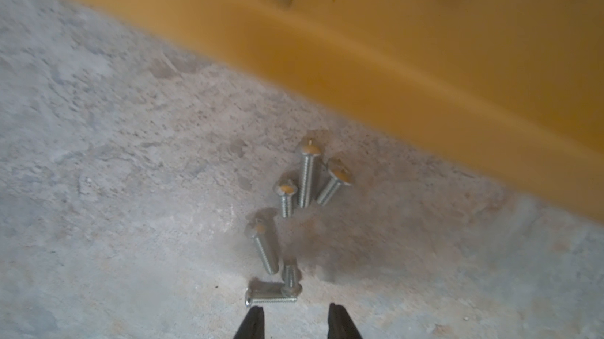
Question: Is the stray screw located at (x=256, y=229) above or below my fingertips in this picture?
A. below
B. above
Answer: B. above

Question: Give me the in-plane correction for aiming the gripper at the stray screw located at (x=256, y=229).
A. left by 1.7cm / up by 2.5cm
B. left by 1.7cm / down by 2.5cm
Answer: A. left by 1.7cm / up by 2.5cm

